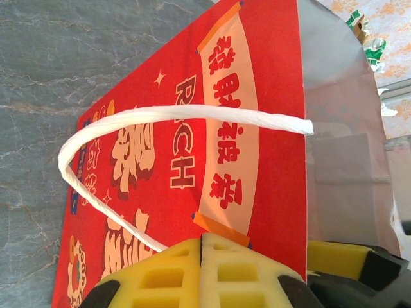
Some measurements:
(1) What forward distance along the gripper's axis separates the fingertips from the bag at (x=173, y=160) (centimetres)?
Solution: 5.5 cm
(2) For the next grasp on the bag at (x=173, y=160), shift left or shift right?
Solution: left
